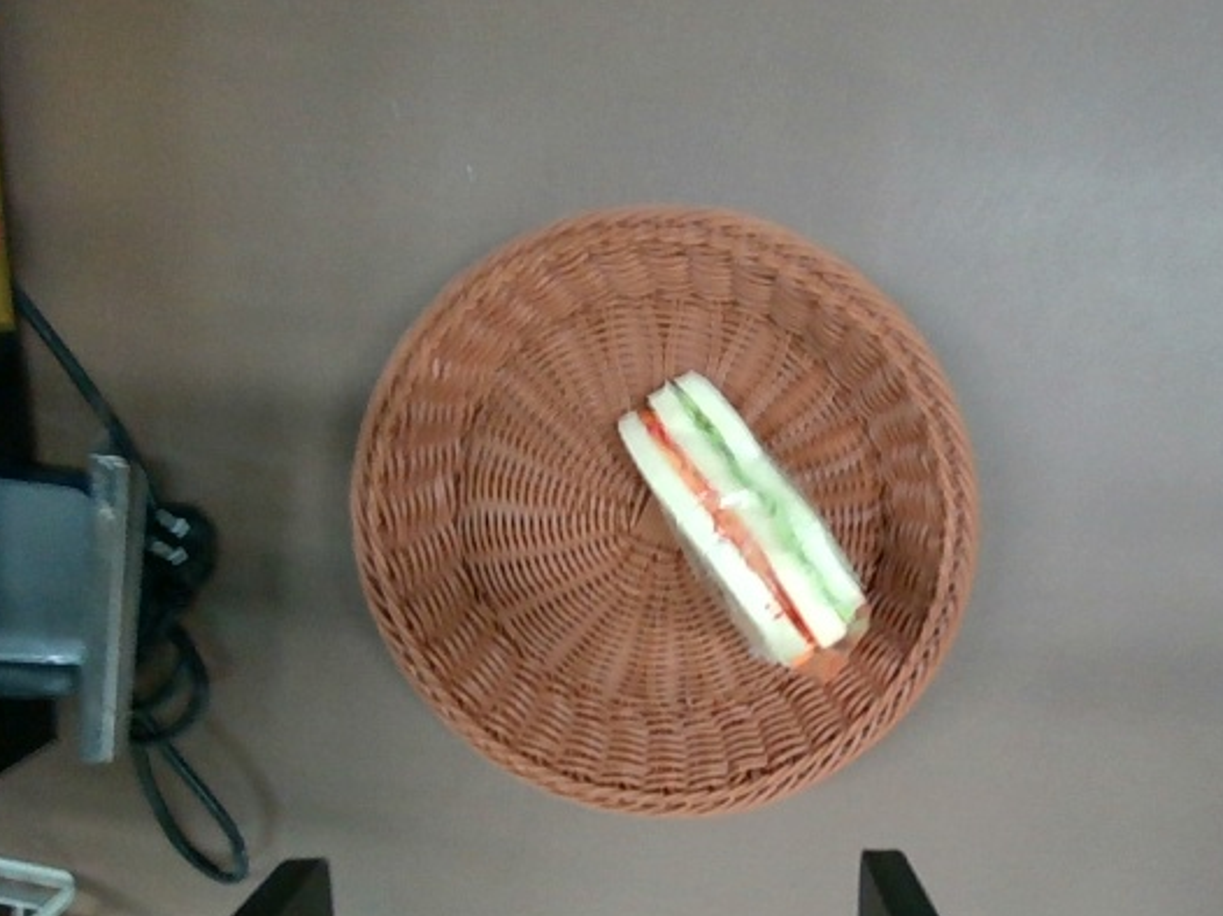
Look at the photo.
1. What's the actual width across the basket?
a: 11.4 inches
b: 6.5 inches
a: 11.4 inches
2. So how far is the sandwich @ column 740, row 521 from the basket @ column 505, row 626?
a: 6.6 inches
b: 14.1 inches
a: 6.6 inches
3. Can you see whether the basket or the sandwich is farther from the camera?
a: the sandwich
b: the basket
b: the basket
